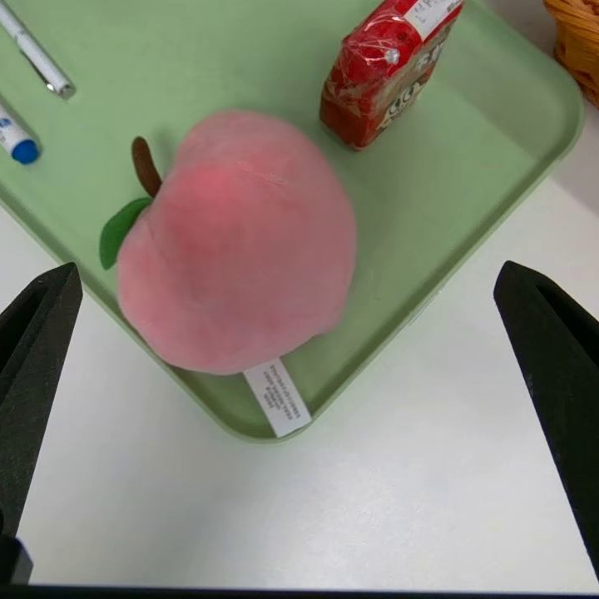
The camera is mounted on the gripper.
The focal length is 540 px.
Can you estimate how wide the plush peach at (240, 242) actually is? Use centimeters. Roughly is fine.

10 centimeters

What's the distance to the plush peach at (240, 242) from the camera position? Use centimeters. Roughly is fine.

21 centimeters

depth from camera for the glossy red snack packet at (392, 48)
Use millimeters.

211 millimeters

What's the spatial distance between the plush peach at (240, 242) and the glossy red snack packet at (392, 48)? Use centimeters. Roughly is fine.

10 centimeters

